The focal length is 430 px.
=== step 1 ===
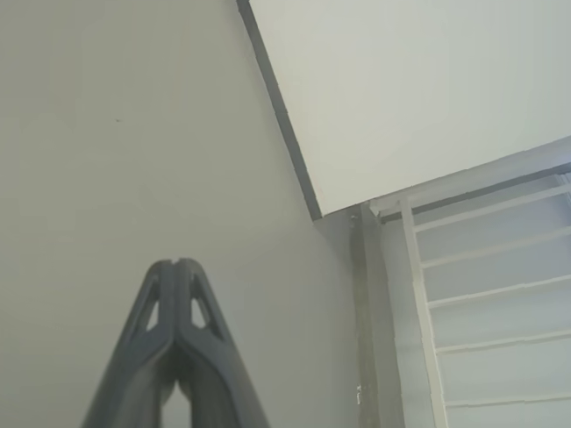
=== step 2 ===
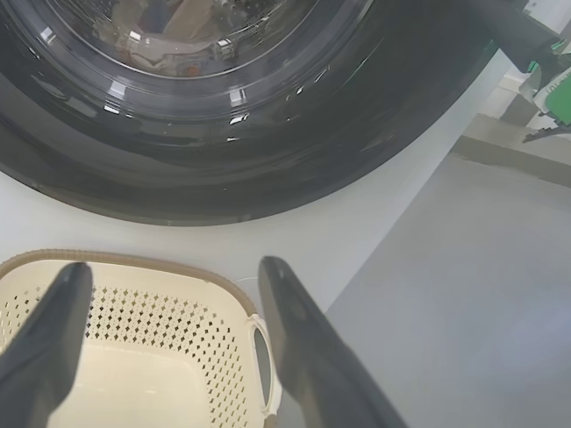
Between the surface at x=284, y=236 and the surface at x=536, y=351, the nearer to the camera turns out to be the surface at x=284, y=236.
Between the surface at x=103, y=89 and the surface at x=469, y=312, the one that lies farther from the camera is the surface at x=469, y=312.
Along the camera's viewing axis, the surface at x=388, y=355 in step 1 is 1.41 meters out.
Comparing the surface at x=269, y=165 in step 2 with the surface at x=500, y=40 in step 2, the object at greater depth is the surface at x=269, y=165 in step 2.
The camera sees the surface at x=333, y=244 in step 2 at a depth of 0.49 meters.
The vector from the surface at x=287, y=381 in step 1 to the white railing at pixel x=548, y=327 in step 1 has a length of 0.75 meters.
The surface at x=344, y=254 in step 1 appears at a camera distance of 1.61 meters.
